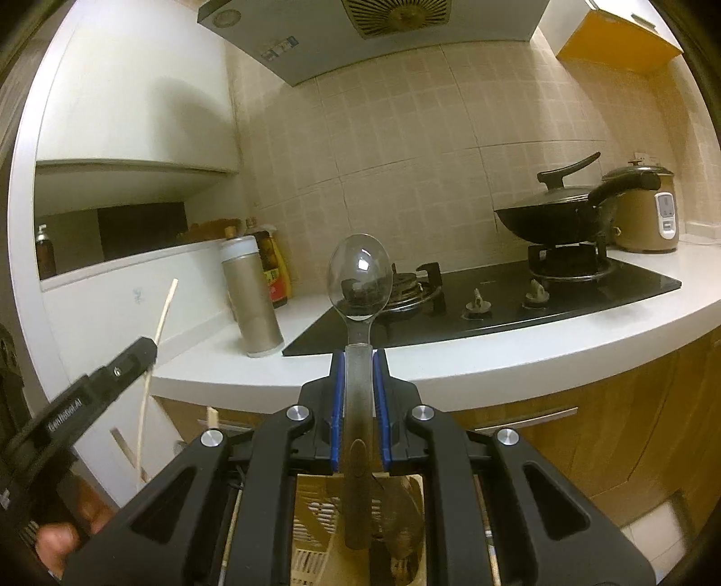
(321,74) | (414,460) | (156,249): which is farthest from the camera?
(156,249)

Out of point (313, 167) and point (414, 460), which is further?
point (313, 167)

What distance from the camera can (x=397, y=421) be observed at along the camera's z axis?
0.252 ft

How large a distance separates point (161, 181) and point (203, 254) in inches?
12.41

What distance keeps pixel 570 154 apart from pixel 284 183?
0.991 m

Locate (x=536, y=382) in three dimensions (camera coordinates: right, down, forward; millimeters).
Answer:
(198, 99, 253)

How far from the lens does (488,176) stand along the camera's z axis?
2.386 feet

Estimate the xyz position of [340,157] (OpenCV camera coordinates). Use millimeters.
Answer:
(-60, -442, 826)

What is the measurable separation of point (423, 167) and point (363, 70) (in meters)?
0.416

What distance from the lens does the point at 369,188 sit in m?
0.831

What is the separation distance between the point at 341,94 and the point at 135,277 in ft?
2.712

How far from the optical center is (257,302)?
447mm

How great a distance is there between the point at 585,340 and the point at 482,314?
0.173 metres

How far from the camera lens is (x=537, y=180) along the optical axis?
684mm

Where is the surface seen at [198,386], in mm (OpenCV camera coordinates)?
(-271, 158, 396)

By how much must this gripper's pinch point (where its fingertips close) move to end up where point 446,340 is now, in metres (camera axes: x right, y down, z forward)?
(0.116, 0.026, 0.227)

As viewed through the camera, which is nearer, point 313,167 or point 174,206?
point 313,167

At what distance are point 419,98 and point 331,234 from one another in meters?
0.543

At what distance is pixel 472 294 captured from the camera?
0.508 meters

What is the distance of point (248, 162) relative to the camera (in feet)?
2.959

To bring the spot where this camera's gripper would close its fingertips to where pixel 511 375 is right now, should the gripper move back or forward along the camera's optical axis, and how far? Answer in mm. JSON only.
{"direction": "forward", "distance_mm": 129}

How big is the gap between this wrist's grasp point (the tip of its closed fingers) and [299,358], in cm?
30.7

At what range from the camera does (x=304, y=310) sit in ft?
2.386

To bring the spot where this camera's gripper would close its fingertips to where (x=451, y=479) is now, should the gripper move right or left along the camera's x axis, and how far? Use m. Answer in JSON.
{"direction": "right", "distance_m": 0.020}

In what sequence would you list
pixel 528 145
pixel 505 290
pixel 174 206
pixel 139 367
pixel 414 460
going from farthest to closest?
1. pixel 174 206
2. pixel 528 145
3. pixel 505 290
4. pixel 139 367
5. pixel 414 460

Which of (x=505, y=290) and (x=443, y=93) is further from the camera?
(x=443, y=93)

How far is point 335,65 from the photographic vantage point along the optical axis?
2.327 ft
